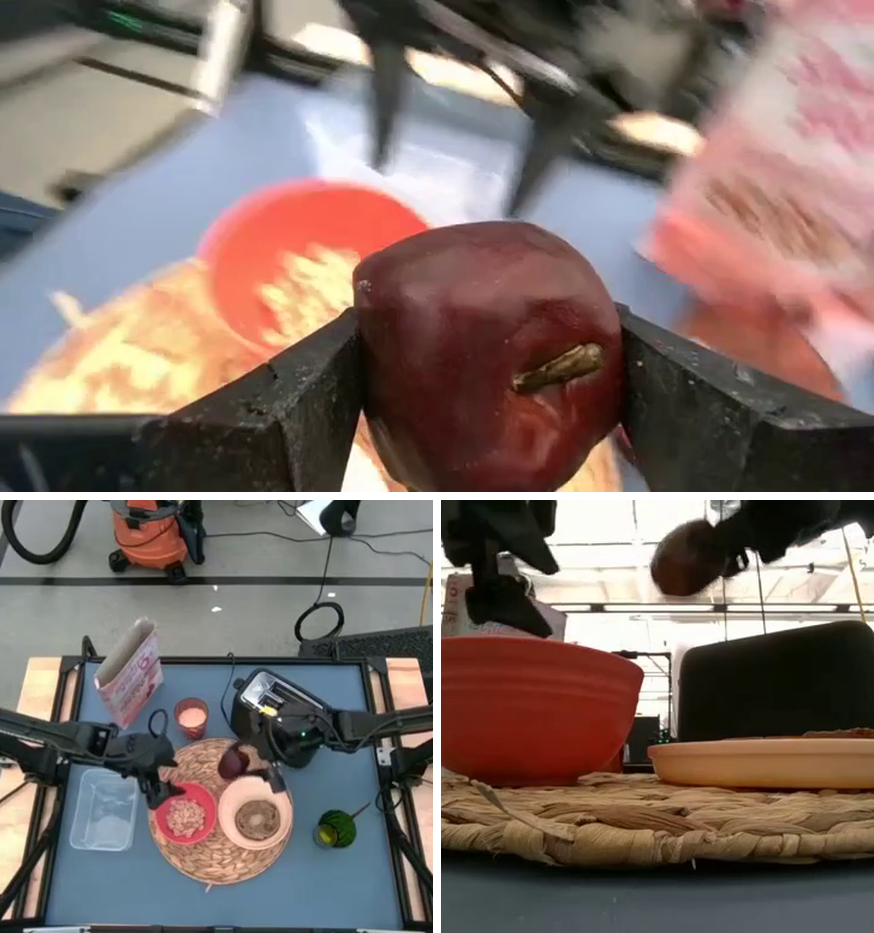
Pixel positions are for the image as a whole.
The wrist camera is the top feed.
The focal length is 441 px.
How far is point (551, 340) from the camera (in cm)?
8.2
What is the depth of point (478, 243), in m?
0.09
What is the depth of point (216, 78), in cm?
50.9
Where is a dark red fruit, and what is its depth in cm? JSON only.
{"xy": [486, 357], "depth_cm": 7.8}
